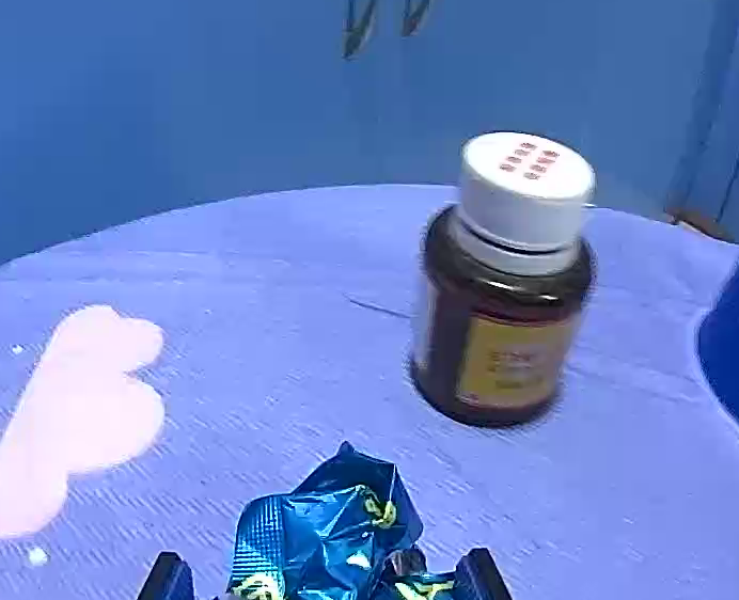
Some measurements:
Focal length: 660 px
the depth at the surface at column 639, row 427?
The surface at column 639, row 427 sits about 176 mm away.
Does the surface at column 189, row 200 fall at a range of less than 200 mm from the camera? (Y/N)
N
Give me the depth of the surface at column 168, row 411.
Around 172 mm.
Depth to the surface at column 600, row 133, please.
Approximately 774 mm.
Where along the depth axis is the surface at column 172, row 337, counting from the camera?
195 mm.
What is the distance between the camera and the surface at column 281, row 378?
The depth is 184 mm.
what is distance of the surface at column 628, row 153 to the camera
The camera is 876 mm from the surface at column 628, row 153.
